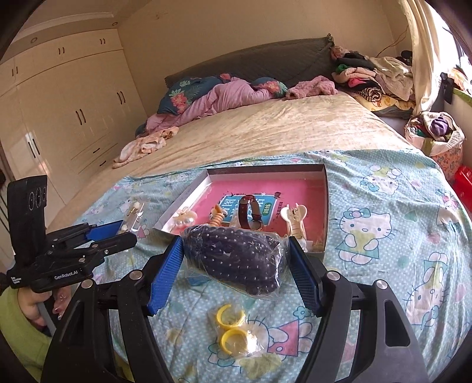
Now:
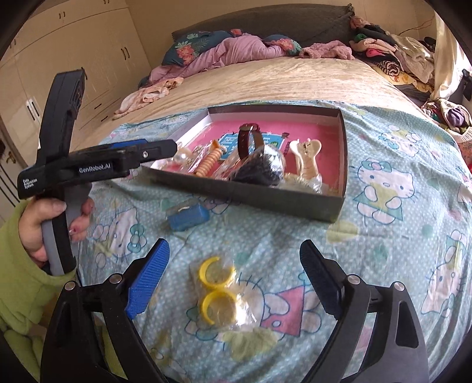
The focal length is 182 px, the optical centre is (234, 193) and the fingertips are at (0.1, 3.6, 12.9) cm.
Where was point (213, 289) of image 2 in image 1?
[228, 328]
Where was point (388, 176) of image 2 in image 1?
[367, 221]
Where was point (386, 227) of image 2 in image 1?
[364, 266]
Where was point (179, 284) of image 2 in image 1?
[200, 327]
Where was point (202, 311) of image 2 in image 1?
[222, 345]
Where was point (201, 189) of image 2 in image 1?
[210, 250]
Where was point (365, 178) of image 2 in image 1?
[346, 228]
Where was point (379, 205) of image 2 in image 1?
[358, 250]
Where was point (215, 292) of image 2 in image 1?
[230, 331]
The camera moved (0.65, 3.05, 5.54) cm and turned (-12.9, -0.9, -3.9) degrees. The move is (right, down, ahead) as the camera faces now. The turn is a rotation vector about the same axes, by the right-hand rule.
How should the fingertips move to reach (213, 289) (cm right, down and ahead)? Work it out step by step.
Match in image 1: (228, 328)
Lens distortion: too large to triangulate
Depth by eye ≈ 15.5 cm
Right of the camera ≈ -2.0 cm
Down from the camera ≈ 9.1 cm
Offset = (right, down, depth) - fingertips = (-2.0, 9.1, 15.5) - (0.1, 3.6, 12.9) = (-2.1, 5.5, 2.6) cm
Would the fingertips close on that exact spot? no
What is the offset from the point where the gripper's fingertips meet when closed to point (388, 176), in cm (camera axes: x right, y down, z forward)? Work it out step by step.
Match in image 1: (367, 221)
Lens distortion: too large to triangulate
Depth by eye ≈ 18.0 cm
Right of the camera ≈ 21.1 cm
Down from the camera ≈ -2.3 cm
Offset = (right, down, depth) - fingertips = (21.1, -2.3, 18.0) - (0.1, 3.6, 12.9) = (21.0, -5.9, 5.1) cm
Would the fingertips close on that exact spot? no
